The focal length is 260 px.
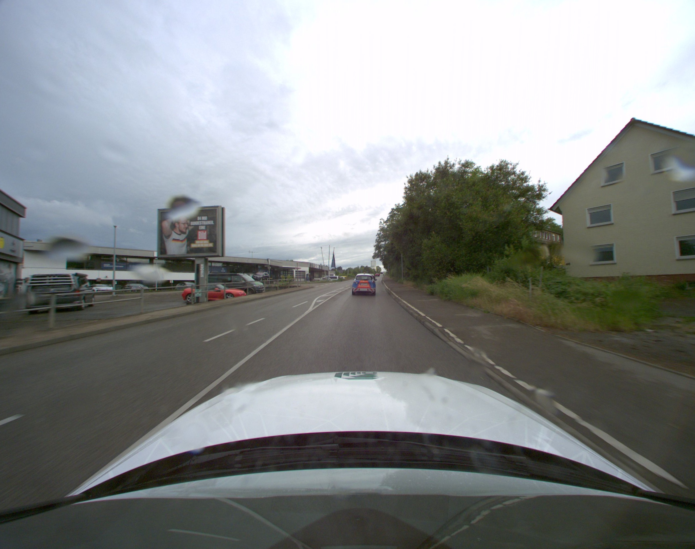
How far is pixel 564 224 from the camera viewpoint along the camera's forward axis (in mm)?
19920

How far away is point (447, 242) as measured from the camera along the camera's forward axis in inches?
740

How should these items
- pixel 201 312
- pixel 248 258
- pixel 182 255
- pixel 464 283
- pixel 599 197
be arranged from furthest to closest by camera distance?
1. pixel 248 258
2. pixel 599 197
3. pixel 182 255
4. pixel 464 283
5. pixel 201 312

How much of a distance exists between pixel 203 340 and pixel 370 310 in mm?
6387

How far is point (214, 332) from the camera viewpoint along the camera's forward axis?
22.5 ft

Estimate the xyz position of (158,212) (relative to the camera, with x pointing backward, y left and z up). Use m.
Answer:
(-14.86, 11.10, 3.39)

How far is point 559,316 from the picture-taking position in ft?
22.3

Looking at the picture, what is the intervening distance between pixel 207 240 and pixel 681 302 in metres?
22.4

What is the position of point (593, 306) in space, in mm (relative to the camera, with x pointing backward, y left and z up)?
(-7368, -6841, -943)

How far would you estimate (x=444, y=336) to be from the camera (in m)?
6.17

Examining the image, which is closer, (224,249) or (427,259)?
(224,249)

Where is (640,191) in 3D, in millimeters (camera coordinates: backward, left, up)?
(-16777, -18571, 5179)

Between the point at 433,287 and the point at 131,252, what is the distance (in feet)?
145

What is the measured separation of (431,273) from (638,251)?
13.0 m

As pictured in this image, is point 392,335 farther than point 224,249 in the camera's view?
No

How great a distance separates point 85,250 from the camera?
34940mm

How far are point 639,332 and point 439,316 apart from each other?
4.71 meters

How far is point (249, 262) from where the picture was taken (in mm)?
51664

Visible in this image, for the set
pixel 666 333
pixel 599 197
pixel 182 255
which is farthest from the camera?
pixel 599 197

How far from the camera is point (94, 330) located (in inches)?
263

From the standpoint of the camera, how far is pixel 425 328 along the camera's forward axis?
7320 mm

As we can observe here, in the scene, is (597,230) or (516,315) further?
(597,230)

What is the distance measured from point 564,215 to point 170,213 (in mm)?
27222
